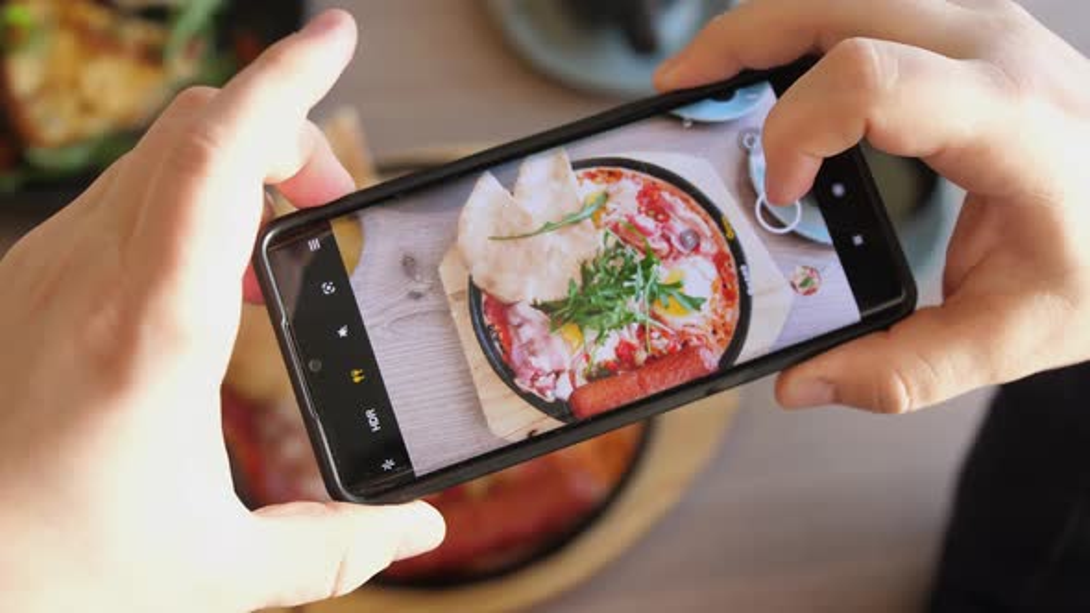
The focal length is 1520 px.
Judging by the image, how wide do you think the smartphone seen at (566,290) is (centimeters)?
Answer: 7.4 centimetres
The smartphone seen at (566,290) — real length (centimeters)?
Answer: 15.3 centimetres
